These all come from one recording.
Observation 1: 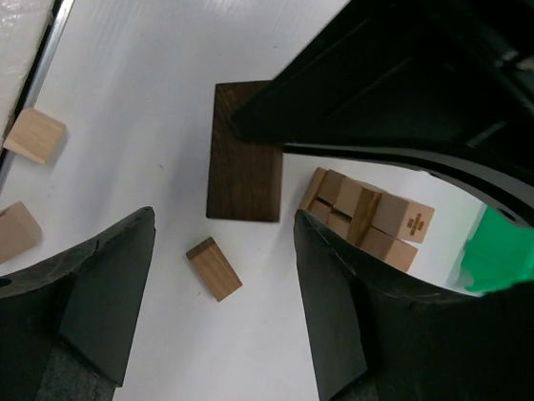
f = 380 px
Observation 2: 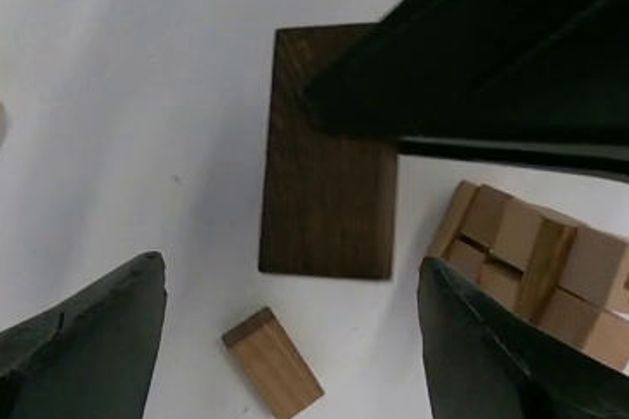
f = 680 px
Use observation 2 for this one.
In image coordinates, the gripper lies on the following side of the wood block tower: left.
